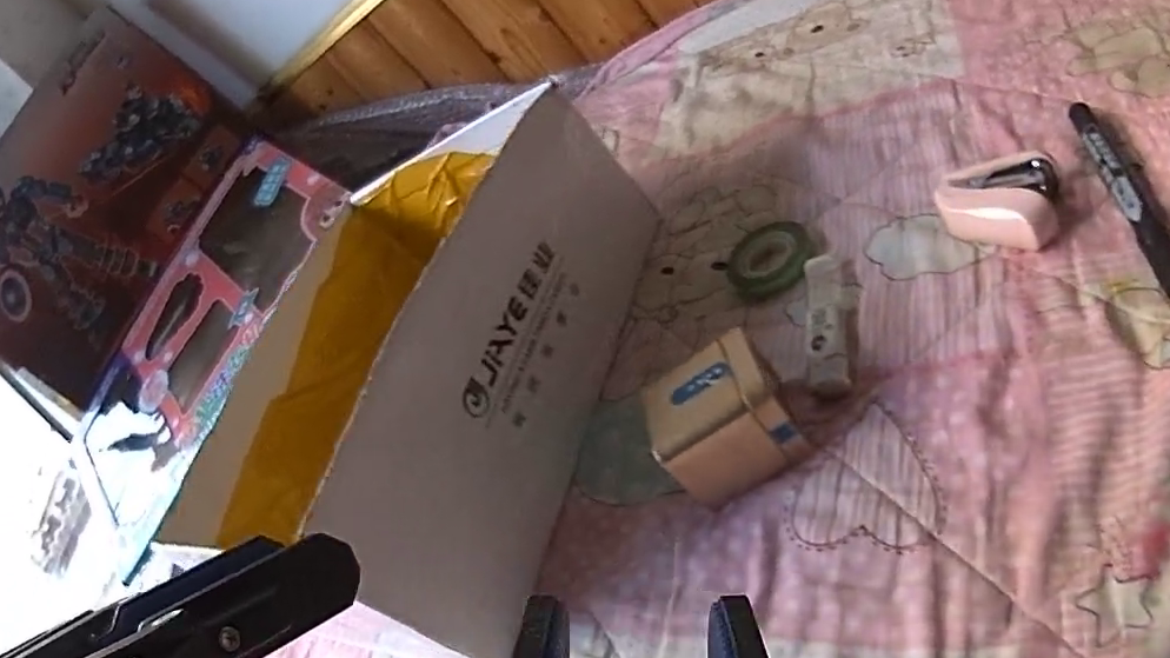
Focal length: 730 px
1. Is the strip of image to the left of the tape roll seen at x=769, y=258 narrower than the strip to its right?
no
2. Turning the photo upside down by flipping it top to bottom, on which side would the tape roll appear, right or left?
right
